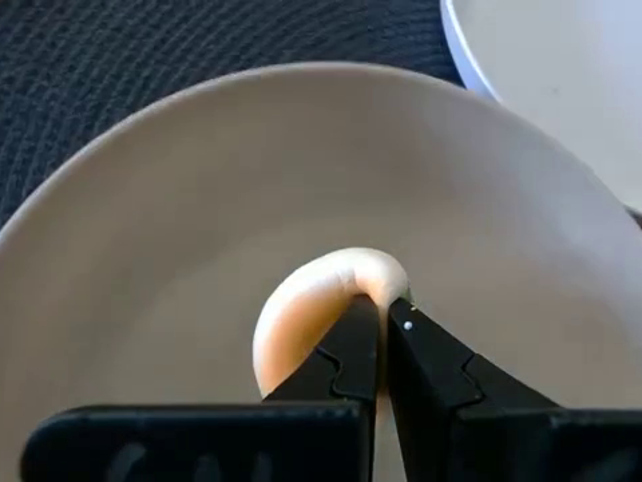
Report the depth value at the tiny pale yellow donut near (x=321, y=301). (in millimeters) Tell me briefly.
The camera is separated from the tiny pale yellow donut near (x=321, y=301) by 111 mm.
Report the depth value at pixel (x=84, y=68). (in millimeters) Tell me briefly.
The camera is separated from pixel (x=84, y=68) by 154 mm.
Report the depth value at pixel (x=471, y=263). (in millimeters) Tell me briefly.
The camera is separated from pixel (x=471, y=263) by 139 mm.
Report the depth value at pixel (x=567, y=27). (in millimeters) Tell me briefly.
The camera is separated from pixel (x=567, y=27) by 174 mm.
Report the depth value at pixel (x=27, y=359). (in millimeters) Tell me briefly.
The camera is separated from pixel (x=27, y=359) by 106 mm.
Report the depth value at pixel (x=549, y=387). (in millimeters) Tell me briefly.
The camera is separated from pixel (x=549, y=387) by 131 mm.
